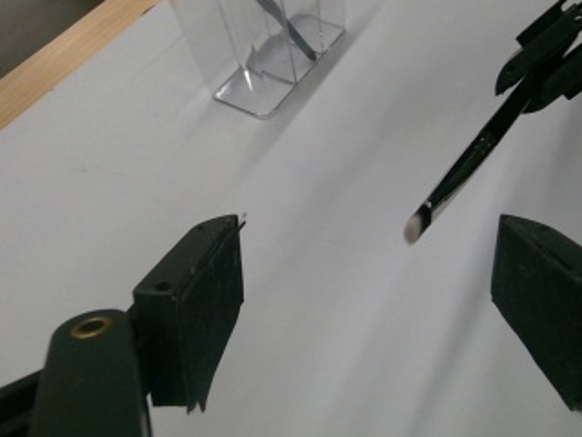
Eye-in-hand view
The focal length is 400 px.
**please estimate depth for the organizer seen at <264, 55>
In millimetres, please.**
Maybe 270 mm.

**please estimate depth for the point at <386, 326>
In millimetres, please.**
Maybe 215 mm.

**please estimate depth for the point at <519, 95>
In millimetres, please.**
Maybe 151 mm.

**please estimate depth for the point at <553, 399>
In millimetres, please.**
Maybe 183 mm.

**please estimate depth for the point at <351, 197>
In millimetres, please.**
Maybe 261 mm.

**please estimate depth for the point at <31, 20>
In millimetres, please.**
Maybe 1585 mm.

